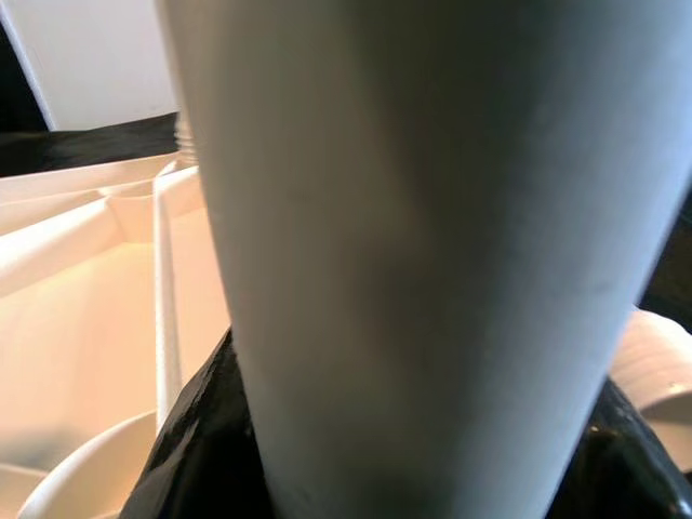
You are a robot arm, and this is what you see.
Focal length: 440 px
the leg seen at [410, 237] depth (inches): 1.8
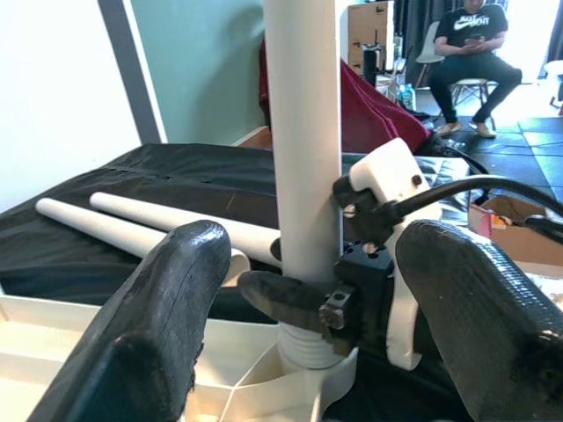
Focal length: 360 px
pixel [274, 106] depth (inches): 6.5
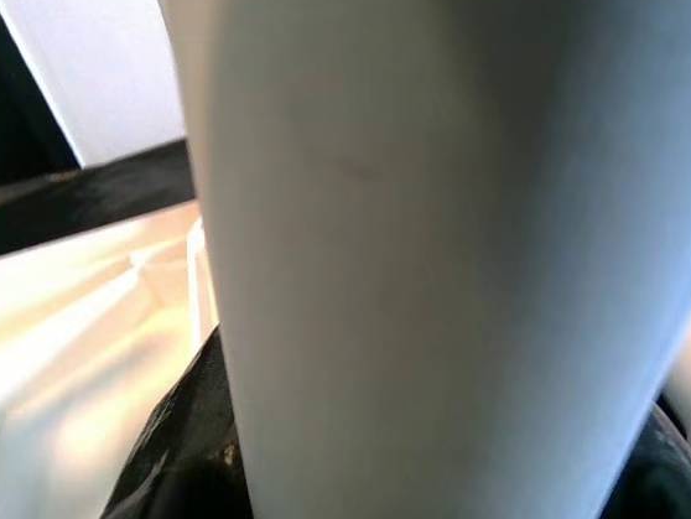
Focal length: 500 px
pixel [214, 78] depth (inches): 1.9
